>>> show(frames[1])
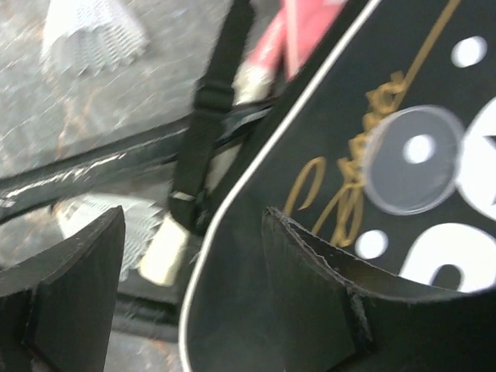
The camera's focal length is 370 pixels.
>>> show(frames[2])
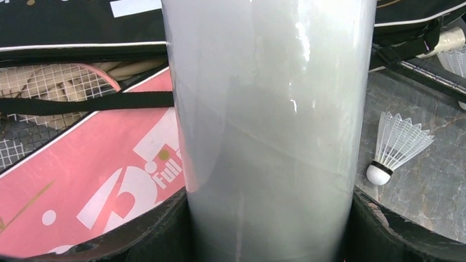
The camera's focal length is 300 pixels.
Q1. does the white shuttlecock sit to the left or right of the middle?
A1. right

